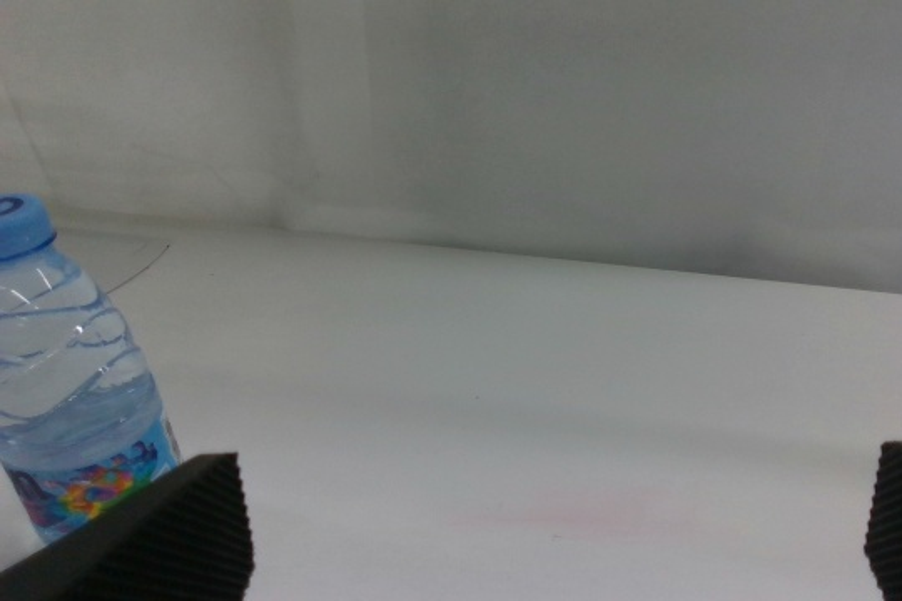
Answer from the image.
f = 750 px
Operator: Estimate the straight-line distance from the gripper tips to the bottle.
A) 10 inches B) 5 inches C) 3 inches D) 18 inches
Robot: A
Operator: Which way should the end effector shift to line up with the blue cap, left or right?
A) right B) left
Robot: B
Operator: How far should the end effector advance along its axis to be level with the blue cap?
A) 23 inches B) 6 inches C) 15 inches D) 9 inches
Robot: B
